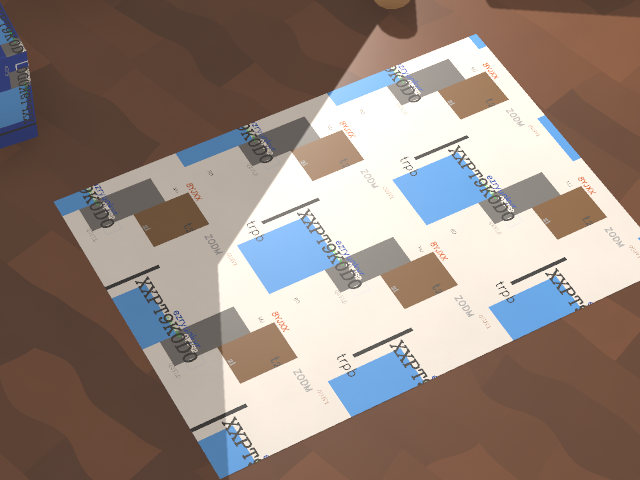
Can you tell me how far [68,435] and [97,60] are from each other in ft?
0.893

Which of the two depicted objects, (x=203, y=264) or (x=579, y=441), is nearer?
(x=579, y=441)

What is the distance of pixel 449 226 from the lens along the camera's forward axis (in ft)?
3.263

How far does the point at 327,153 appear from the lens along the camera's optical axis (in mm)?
1024

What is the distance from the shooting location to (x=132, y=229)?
38.70 inches

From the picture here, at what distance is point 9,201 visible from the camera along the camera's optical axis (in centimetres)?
99.2

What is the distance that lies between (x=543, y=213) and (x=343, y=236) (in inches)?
4.77

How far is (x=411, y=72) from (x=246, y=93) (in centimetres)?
10.6

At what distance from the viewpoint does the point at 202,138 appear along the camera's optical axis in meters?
1.028

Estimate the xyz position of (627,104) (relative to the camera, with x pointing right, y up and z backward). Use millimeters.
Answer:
(193, 85, -1060)

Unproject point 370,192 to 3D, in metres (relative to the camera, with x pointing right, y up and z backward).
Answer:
(0.030, 0.028, -1.008)

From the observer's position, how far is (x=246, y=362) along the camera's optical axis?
0.931m

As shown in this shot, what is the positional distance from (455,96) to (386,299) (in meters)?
0.164

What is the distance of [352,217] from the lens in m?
0.996

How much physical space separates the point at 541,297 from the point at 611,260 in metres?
0.051

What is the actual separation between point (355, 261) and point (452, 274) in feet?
0.185

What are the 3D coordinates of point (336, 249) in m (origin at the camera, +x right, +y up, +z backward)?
(0.010, -0.006, -0.981)

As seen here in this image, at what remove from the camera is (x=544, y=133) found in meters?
1.042

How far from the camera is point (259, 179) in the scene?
1010mm
